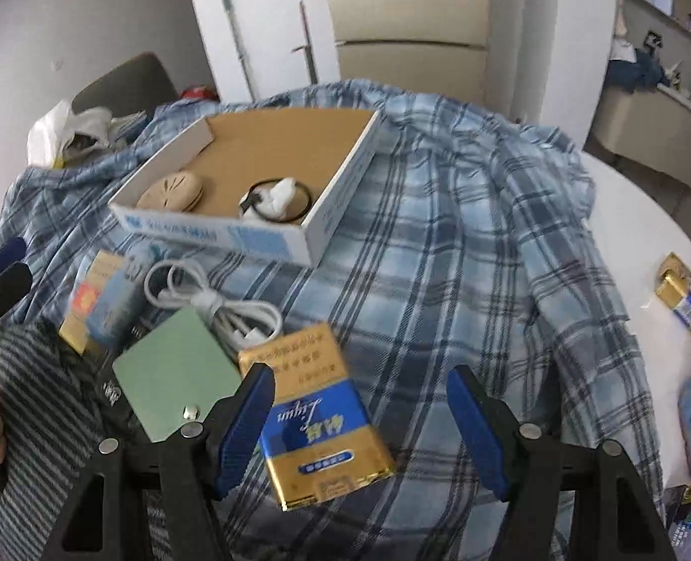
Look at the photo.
Work out how far the spot at x=328, y=133 is from the camera's viewpoint. (in centimeters) -> About 31.9 cm
So how far away from us is the spot at x=255, y=389 in this picture in centimeters? -> About 9.8 cm
Which is nearest the camera out of the spot at x=323, y=529 and the spot at x=564, y=163? -> The spot at x=323, y=529
Judging from the image, how far is the spot at x=458, y=187 from the spot at x=215, y=231 in centimeters? -> About 20.1 cm
